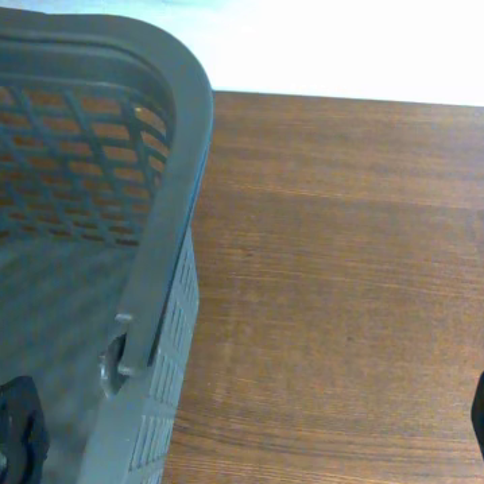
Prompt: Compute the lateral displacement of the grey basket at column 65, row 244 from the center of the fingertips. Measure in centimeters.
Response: Left: 21.2 cm.

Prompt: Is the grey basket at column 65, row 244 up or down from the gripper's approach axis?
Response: Down.

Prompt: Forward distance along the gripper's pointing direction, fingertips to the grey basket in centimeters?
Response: 35.3 cm.

